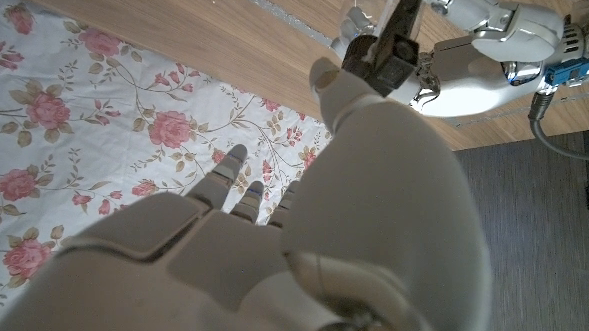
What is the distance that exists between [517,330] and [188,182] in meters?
2.041

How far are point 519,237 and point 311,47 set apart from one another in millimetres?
1874

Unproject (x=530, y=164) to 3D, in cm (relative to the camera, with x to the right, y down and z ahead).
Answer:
(159.1, -0.4, 148.9)

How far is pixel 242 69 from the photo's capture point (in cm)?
50.6

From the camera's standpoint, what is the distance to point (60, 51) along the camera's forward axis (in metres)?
0.422

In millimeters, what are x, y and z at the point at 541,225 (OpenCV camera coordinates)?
(1560, 352, 1380)

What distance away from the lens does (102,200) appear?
43.1 cm

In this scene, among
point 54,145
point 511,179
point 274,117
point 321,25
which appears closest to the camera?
point 321,25

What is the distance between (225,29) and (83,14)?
0.837 ft

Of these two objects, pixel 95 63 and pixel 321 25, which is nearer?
pixel 321 25

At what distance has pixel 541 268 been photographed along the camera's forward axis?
4.367ft

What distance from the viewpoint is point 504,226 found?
1.495 metres

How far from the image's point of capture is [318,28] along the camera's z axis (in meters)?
0.373

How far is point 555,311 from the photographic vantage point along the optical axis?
4.152 ft

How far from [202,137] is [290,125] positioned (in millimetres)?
250

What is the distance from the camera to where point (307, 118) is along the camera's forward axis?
2.292 ft

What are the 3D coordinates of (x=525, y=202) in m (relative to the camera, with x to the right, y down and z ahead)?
(1.535, 0.229, 1.458)

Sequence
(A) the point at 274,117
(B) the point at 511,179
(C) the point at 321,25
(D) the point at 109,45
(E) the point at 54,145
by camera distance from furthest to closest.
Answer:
(B) the point at 511,179 → (A) the point at 274,117 → (D) the point at 109,45 → (E) the point at 54,145 → (C) the point at 321,25

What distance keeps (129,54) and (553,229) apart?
7.237ft

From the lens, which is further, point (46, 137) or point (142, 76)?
point (142, 76)

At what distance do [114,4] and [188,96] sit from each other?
0.601ft

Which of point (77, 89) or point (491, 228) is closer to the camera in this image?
point (77, 89)

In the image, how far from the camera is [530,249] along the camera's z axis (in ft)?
4.535
